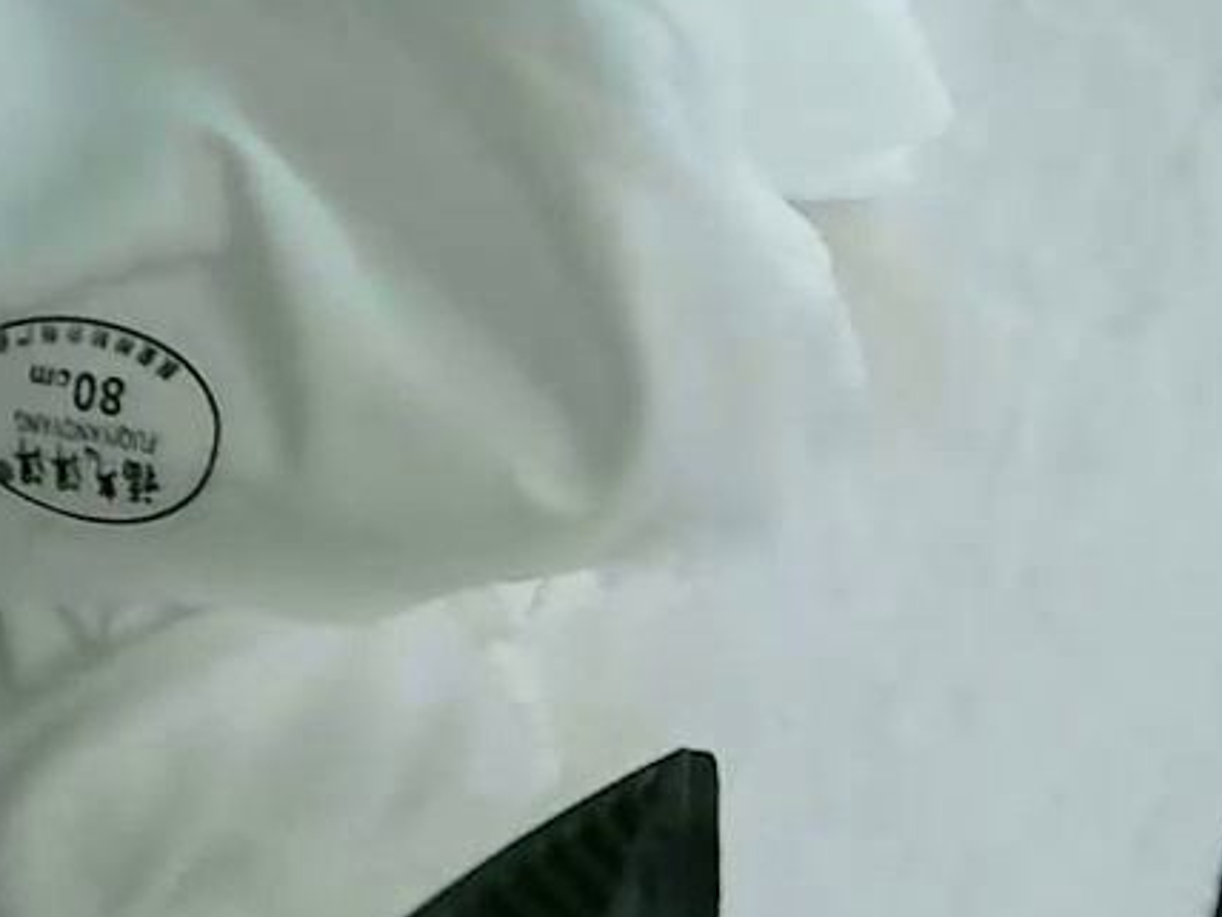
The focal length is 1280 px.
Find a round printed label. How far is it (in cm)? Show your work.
Location: (84, 421)
Edges: (55, 512), (102, 321)
Size in the image = √((102 − 55)² + (512 − 321)²) = 197 px
Actual size ≈ 2.6 cm
Depth = focal length × actual size ÷ size in the image = 1280 × 2.6 ÷ 197 = 16.9 cm
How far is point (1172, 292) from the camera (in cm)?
18.3
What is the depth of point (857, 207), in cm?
17.7
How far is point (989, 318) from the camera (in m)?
0.18
